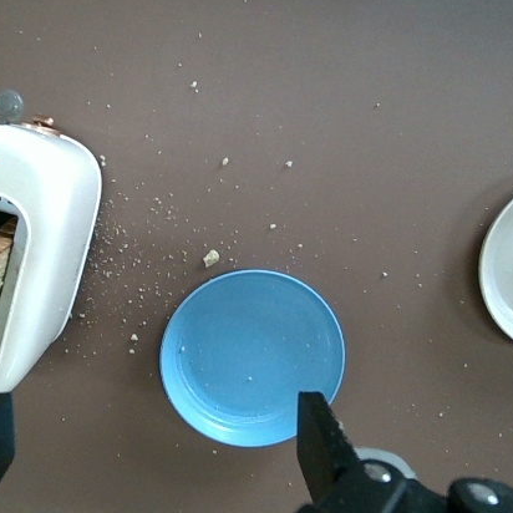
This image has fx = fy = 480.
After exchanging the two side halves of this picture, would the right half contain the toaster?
yes
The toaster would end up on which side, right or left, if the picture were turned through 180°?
right
